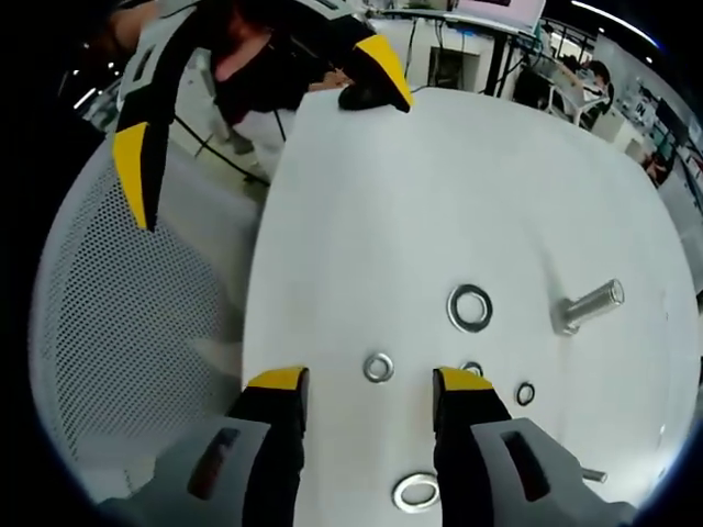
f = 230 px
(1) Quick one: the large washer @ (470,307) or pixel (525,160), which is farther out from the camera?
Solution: Pixel (525,160) is deeper.
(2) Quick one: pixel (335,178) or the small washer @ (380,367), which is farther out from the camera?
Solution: Pixel (335,178) is deeper.
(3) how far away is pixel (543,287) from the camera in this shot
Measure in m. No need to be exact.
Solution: I'd say 0.15 m.
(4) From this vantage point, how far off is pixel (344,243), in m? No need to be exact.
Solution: Its depth is about 0.17 m.
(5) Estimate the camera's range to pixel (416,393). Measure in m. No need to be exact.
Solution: The camera is 0.12 m from pixel (416,393).
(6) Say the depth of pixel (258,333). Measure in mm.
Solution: Pixel (258,333) sits about 145 mm away.
